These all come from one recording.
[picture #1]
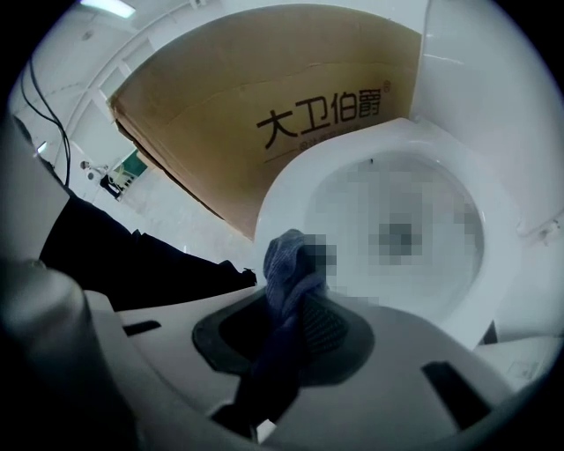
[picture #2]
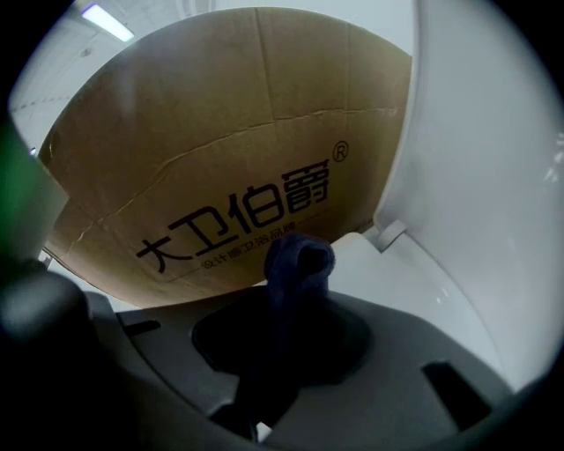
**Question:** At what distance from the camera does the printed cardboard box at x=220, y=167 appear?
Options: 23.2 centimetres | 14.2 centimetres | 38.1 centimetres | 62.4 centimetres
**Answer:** 14.2 centimetres

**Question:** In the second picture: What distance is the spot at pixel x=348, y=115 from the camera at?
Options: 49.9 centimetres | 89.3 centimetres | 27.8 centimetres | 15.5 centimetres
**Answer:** 15.5 centimetres

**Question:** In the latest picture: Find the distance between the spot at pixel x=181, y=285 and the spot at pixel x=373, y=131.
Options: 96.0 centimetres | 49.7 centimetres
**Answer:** 49.7 centimetres

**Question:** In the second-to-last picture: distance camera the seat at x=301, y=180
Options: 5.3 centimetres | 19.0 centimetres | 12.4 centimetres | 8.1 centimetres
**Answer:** 19.0 centimetres

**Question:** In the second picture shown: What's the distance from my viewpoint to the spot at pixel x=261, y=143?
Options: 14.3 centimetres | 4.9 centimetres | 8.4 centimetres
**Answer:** 14.3 centimetres

